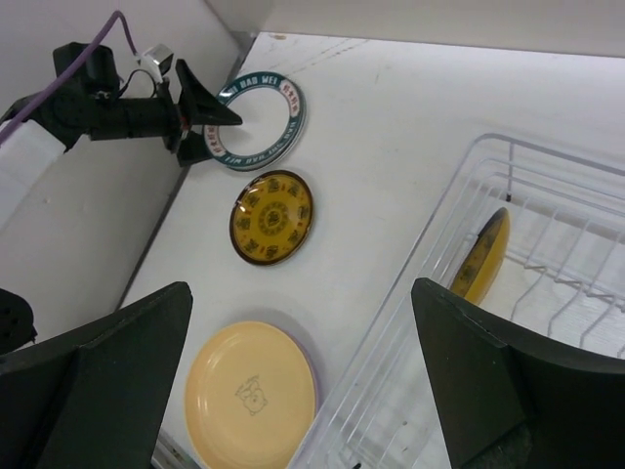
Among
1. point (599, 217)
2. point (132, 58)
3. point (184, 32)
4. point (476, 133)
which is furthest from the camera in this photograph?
point (184, 32)

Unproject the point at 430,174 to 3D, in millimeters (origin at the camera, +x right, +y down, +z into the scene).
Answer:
(152, -82, 505)

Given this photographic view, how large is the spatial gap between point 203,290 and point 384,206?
319 mm

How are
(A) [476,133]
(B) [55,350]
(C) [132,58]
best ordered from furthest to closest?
(C) [132,58] > (A) [476,133] > (B) [55,350]

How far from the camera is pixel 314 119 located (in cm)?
62.0

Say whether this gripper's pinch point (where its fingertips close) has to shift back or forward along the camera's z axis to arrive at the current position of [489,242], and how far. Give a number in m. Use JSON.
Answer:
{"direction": "forward", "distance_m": 0.179}

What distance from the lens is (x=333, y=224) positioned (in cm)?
55.1

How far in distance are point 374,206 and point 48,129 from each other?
0.41 m

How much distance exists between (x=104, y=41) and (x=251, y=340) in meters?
0.54

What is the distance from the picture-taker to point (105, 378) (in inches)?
3.49

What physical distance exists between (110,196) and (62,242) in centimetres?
11.3

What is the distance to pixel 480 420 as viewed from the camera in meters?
0.09

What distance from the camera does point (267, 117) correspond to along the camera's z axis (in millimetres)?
663

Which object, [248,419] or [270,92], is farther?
[270,92]

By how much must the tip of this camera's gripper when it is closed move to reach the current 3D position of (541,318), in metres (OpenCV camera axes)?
(0.245, 0.066, 0.254)

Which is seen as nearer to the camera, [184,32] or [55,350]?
[55,350]

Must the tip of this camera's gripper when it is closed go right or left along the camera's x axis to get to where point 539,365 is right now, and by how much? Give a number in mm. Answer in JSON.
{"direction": "right", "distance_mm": 44}

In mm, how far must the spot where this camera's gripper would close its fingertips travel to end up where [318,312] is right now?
383

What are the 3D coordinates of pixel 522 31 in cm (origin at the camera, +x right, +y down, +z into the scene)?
(25.6, -25.2, 46.8)

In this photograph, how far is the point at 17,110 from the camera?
43.9 centimetres

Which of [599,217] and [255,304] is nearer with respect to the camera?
[599,217]

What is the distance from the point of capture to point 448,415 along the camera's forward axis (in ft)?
0.36

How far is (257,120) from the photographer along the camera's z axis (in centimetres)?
67.2

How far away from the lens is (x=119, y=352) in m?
0.10

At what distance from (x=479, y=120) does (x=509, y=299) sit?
0.757ft

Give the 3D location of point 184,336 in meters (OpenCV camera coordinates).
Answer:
(-0.048, 0.036, 0.141)

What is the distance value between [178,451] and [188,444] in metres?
0.02
